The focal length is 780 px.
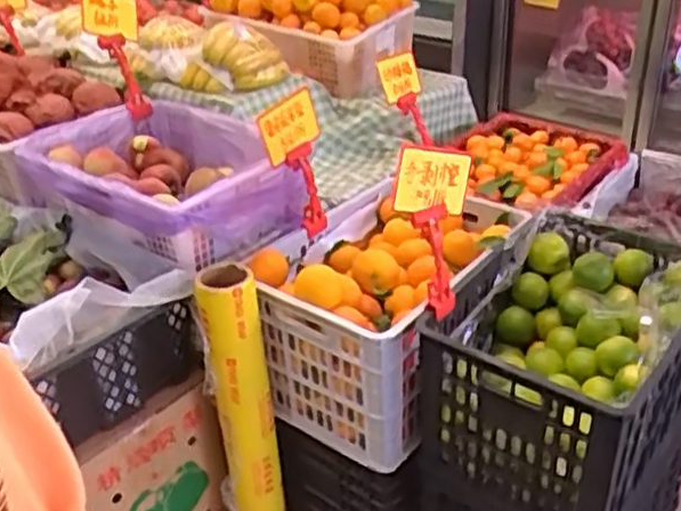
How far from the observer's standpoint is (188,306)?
1342 mm

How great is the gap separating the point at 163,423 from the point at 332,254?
448 millimetres

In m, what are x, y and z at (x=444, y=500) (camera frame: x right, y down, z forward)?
(0.194, 0.457, 1.453)

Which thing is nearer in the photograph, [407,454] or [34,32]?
[407,454]

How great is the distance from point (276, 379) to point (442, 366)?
35.1 centimetres

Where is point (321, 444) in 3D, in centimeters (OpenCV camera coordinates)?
(-3.7, 36.4, 151.5)

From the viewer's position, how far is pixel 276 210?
1.47 m

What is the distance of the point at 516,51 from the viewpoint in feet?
8.25

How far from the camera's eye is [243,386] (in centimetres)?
137.9

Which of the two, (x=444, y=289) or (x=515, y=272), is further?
(x=515, y=272)

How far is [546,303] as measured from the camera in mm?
1467

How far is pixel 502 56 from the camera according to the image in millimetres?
2664

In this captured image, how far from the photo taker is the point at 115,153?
1500 millimetres

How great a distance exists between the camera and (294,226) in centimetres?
151.0

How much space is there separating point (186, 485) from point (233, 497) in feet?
0.33

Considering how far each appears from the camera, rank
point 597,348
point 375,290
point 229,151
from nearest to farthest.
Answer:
point 597,348 → point 375,290 → point 229,151

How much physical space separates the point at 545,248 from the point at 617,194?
0.34m

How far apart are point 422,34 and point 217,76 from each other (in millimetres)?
694

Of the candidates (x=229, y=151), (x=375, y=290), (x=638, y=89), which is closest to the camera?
(x=375, y=290)

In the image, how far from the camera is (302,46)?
1687mm

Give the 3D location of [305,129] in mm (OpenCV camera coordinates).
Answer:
(-63, -224, 1398)

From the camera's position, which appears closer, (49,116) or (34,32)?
(49,116)

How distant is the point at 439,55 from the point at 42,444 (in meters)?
2.09
